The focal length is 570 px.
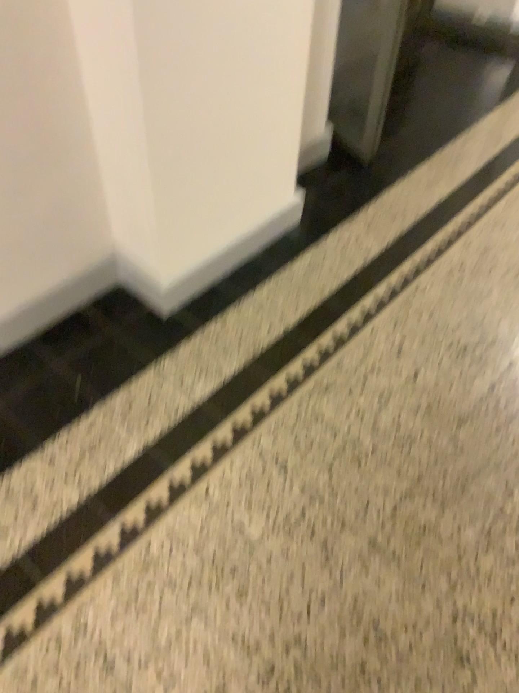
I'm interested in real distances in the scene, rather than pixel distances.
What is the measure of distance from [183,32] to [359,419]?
1.12 m

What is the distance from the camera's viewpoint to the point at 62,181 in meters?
1.61

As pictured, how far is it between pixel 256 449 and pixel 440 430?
20.8 inches

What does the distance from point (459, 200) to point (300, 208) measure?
2.14ft

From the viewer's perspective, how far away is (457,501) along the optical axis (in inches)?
58.4

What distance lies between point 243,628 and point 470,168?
188cm

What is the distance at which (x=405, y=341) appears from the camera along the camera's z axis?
1.86m

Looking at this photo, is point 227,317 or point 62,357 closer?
point 62,357

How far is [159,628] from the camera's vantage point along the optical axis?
1337 mm

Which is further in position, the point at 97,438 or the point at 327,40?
the point at 327,40

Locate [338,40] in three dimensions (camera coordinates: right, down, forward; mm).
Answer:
(319, -1198, 2297)

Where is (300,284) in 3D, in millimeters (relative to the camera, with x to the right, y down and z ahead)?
(155, -205, 2133)

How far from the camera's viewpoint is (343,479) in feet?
5.05

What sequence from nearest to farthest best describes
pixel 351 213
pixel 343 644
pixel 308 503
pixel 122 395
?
pixel 343 644, pixel 308 503, pixel 122 395, pixel 351 213

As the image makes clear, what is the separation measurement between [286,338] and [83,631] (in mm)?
1035

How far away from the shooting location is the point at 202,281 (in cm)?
192

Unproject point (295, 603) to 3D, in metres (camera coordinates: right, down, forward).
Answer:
(0.08, 0.61, 1.32)

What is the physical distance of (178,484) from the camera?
1.48 meters

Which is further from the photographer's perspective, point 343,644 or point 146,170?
point 146,170

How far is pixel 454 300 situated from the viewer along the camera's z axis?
1.97 meters

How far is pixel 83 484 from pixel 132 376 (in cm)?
38

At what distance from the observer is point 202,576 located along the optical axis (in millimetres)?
1323

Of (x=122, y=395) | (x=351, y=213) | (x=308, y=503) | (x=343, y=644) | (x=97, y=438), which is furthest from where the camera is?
(x=351, y=213)
